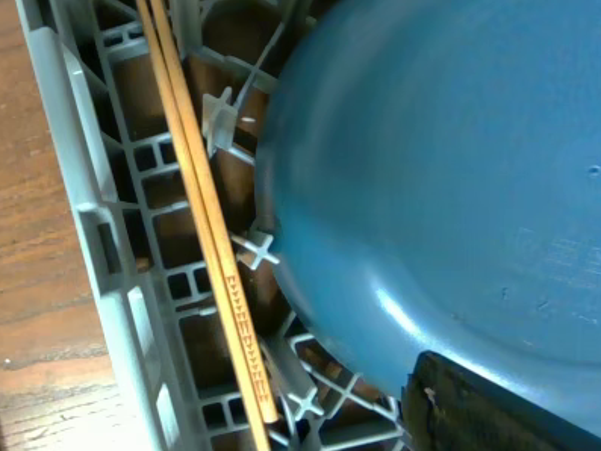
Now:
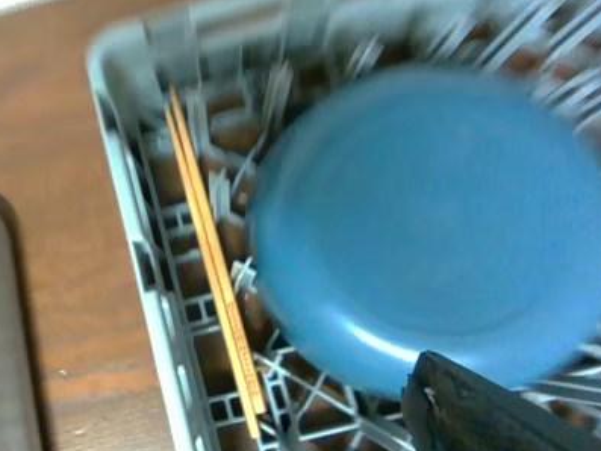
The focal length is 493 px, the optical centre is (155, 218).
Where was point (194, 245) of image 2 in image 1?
[180, 194]
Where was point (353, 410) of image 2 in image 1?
[393, 416]
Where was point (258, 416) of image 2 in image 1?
[266, 425]
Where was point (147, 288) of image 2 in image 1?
[105, 284]
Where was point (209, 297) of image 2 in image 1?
[202, 266]
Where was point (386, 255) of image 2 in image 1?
[498, 234]
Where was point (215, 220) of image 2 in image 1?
[210, 155]
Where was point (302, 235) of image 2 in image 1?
[356, 199]
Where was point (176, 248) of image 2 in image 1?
[154, 198]
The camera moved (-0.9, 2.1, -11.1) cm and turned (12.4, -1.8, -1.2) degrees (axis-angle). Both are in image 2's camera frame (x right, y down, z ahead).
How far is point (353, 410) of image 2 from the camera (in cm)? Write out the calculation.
Match in image 1: (393, 416)
Lens distortion: small
Corrected for the turn = (393, 416) rotated by (-12.4, 1.8, 1.2) degrees = (438, 565)
Disparity in y = 565 - 410 = 155 px
Pixels from centre = 565 - 218 = 347 px
Depth = (focal length * move down - pixels from centre * move ahead) / disparity = (493 * 2.1 - 347 * (-11.1)) / 155 = (1035.3 - (-3851.7)) / 155 = 4887 / 155 = 31.5 cm
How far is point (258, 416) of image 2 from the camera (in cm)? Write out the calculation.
Match in image 1: (266, 425)
Lens distortion: small
Corrected for the turn = (266, 425) rotated by (-12.4, 1.8, 1.2) degrees = (292, 571)
Disparity in y = 571 - 416 = 155 px
Pixels from centre = 571 - 218 = 353 px
Depth = (focal length * move down - pixels from centre * move ahead) / disparity = (493 * 2.1 - 353 * (-11.1)) / 155 = (1035.3 - (-3918.3)) / 155 = 4953.6 / 155 = 32.0 cm
